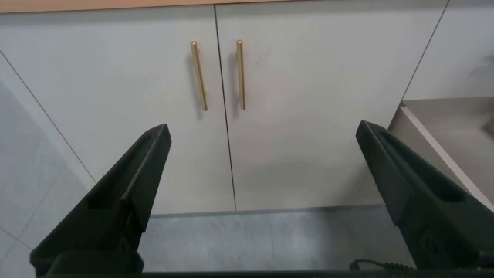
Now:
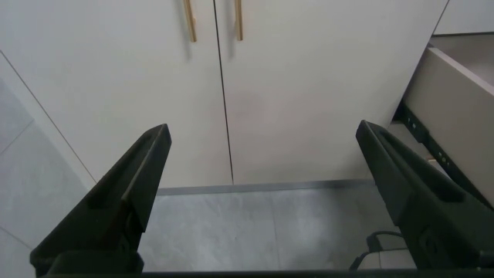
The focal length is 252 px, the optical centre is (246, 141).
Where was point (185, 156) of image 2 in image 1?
[194, 189]
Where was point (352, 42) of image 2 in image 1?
[337, 105]
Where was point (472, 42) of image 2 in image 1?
[437, 105]
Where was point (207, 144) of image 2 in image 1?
[213, 180]
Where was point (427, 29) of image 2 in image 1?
[399, 96]
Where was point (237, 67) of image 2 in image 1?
[240, 124]
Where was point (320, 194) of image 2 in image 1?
[314, 217]
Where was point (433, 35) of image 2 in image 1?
[404, 97]
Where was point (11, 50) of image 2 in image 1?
[53, 113]
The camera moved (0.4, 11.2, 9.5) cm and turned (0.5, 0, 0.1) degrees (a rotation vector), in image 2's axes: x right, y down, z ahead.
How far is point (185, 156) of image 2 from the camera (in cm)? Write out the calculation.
Match in image 1: (194, 189)
Lens distortion: small
Without the rotation = (194, 189) rotated by (-0.5, 0, -0.1) degrees = (194, 191)
Shift in y = 191 - 156 = 35 px
Pixels from centre = 191 - 141 = 50 px
Depth = (focal length × move down - pixels from centre × move ahead) / shift = (252 × 11.2 - 50 × 9.5) / 35 = (2822.4 - 475) / 35 = 2347.4 / 35 = 67.1 cm
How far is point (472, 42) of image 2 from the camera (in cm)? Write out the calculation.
Match in image 1: (437, 105)
Lens distortion: small
Without the rotation = (437, 105) rotated by (-0.5, 0, -0.1) degrees = (437, 107)
Shift in y = 107 - 42 = 65 px
Pixels from centre = 107 - 141 = -34 px
Depth = (focal length × move down - pixels from centre × move ahead) / shift = (252 × 11.2 - (-34) × 9.5) / 65 = (2822.4 - (-323)) / 65 = 3145.4 / 65 = 48.4 cm
